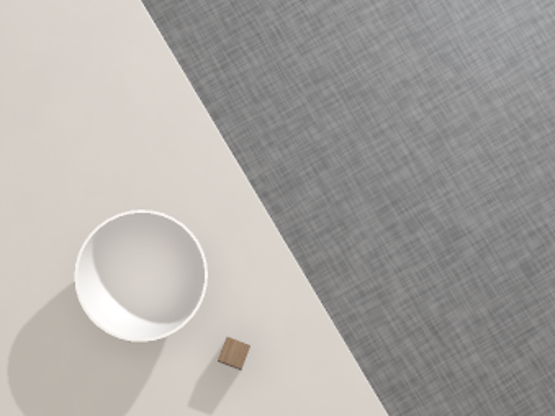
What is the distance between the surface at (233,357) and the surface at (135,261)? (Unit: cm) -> Approx. 14.9 centimeters.
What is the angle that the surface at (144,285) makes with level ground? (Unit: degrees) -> Approx. 0 deg.
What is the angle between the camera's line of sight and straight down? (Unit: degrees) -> Approx. 13 deg.
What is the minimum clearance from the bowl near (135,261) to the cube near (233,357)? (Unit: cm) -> Approx. 4.3 centimeters.
